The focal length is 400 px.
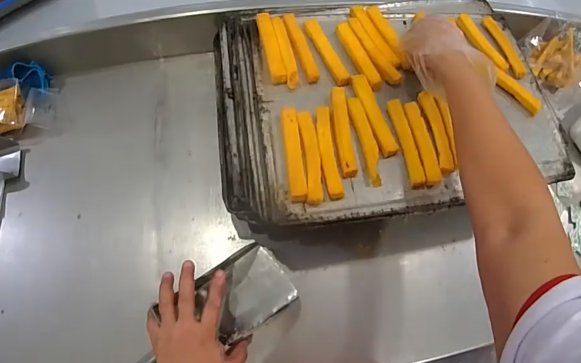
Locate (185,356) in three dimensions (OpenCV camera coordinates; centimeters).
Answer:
(-12.0, 20.1, 41.9)

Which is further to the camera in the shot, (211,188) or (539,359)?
(211,188)

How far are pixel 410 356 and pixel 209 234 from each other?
1.173 feet

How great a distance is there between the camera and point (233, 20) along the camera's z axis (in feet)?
1.988

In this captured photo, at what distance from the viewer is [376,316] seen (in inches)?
22.74

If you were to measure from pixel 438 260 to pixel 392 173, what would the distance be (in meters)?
0.193

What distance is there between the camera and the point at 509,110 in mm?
555

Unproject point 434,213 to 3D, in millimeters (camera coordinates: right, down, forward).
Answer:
(227, 51, 604)

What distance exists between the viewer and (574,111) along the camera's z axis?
0.732 meters

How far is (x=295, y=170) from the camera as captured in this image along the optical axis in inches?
18.91

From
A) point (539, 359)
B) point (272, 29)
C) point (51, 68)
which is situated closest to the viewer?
point (539, 359)

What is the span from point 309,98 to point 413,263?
29.7 centimetres

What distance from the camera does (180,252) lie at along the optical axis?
0.586 metres

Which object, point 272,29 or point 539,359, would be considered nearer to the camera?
point 539,359

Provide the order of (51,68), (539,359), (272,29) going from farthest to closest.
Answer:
(51,68)
(272,29)
(539,359)

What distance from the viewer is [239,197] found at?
1.688ft

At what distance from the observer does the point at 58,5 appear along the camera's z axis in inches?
69.99

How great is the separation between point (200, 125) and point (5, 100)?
380 millimetres

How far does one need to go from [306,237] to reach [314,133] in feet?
0.553

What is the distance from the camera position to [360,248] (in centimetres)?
59.8

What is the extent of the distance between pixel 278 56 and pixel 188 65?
0.227 m

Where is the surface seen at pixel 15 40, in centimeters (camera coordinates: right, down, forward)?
(-150.0, -75.6, 171.4)
